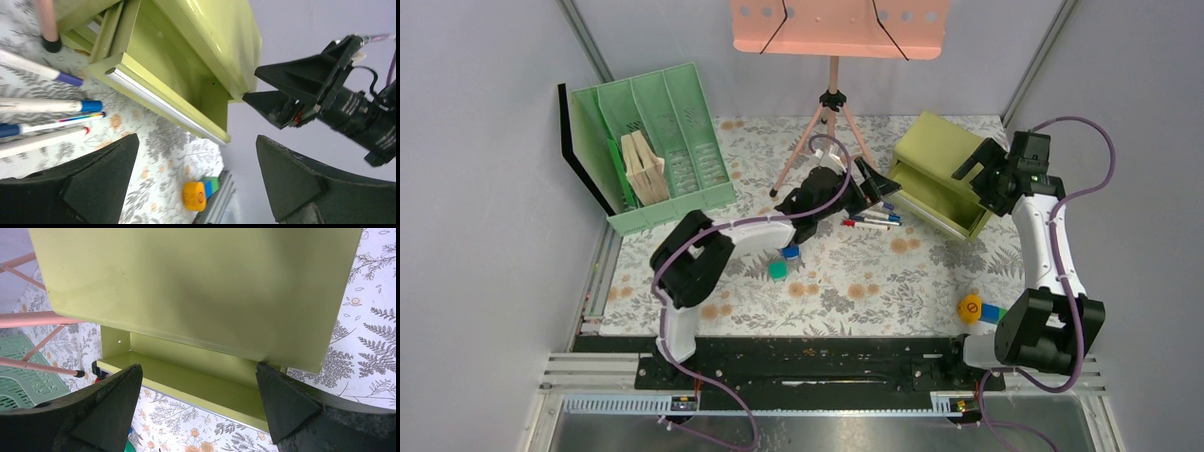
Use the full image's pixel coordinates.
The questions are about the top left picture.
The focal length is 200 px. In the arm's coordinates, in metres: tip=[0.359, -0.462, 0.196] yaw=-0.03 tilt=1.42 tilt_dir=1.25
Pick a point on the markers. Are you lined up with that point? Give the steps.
Markers: at (46, 106)
Where the gripper would land if it went straight down: (57, 156)
Offset right in the image ≈ -0.030 m
Offset up in the image ≈ 0.049 m
Image right, in the arm's axes = (cos(yaw), sin(yaw)) = (cos(-0.03), sin(-0.03)) = (1.000, -0.030)
Image up, in the arm's axes = (-sin(yaw), cos(yaw)) = (0.030, 1.000)
Move = offset right × image right + offset up × image up = -0.030 × (1.000, -0.030) + 0.049 × (0.030, 1.000) = (-0.029, 0.050) m
Target = tip + move = (0.359, -0.462) + (-0.029, 0.050) = (0.330, -0.412) m
Distance to move = √((-0.029)² + 0.050²) = 0.058 m
Lined up (within 0.02 m)? 0.058 ≥ 0.02, so no
